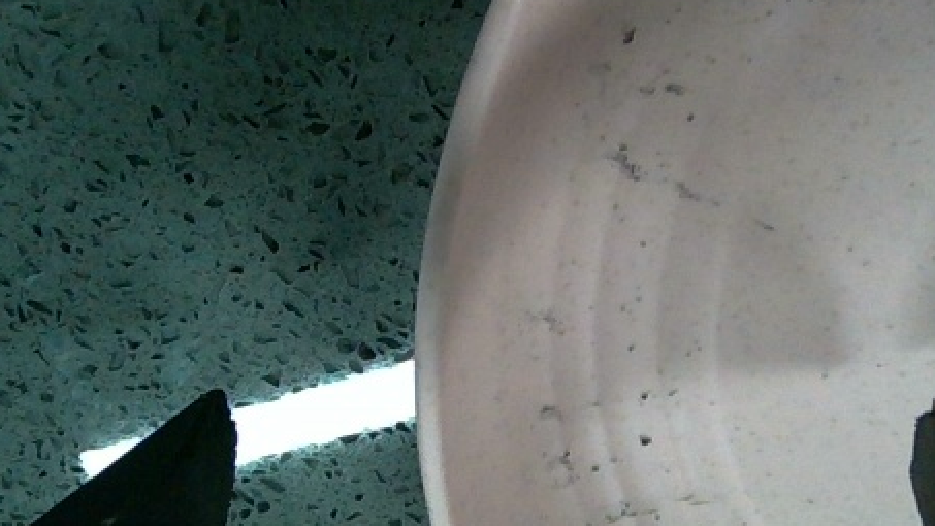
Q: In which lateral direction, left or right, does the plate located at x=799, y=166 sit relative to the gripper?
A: right
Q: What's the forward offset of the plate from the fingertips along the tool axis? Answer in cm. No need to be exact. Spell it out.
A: two centimetres
